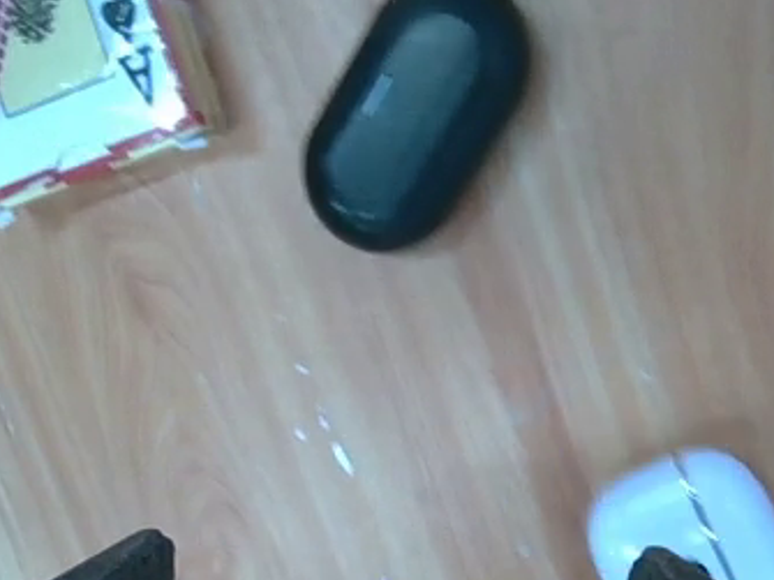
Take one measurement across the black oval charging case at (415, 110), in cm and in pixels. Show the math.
Real span ≈ 3.6 cm
Edge pixels: (347, 69), (486, 153)
Span in pixels = √((486 − 347)² + (153 − 69)²) = 162 px
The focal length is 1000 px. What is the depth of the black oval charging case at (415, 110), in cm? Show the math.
Depth = focal length × real span / span in pixels = 1000 × 3.6 / 162 = 22.2 cm
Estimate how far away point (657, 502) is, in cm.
23.6
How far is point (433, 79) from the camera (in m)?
0.219
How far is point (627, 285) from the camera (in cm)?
24.5
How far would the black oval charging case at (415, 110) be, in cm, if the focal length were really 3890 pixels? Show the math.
Depth = focal length × real span / span in pixels = 3890 × 3.6 / 162 = 86.4 cm
